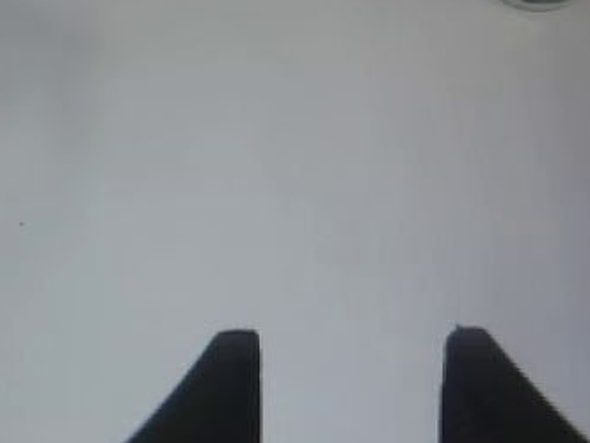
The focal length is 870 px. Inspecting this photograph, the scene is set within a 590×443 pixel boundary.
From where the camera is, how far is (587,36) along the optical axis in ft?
1.23

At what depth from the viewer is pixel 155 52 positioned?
399 millimetres

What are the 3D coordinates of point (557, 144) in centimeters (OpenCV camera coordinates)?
(11.5, -3.3, 37.8)

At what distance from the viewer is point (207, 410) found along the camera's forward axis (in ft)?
0.31

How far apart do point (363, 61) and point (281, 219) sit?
0.263 ft

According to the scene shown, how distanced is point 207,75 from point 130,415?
0.16 meters

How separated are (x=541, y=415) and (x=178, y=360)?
322 mm

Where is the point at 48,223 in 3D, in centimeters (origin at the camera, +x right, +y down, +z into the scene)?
(-11.3, 0.0, 40.9)

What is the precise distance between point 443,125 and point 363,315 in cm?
9.2

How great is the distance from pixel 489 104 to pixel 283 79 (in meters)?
0.09

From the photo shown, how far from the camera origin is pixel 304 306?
0.40 meters

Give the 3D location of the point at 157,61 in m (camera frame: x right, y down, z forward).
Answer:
(-0.063, -0.073, 0.399)

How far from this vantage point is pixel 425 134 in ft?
1.26

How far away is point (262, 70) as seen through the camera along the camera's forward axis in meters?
0.39

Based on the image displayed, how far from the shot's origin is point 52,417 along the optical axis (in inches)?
16.22

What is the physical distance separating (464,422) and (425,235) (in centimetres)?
28.9

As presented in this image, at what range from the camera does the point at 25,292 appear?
41.1cm

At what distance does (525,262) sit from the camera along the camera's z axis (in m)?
0.38
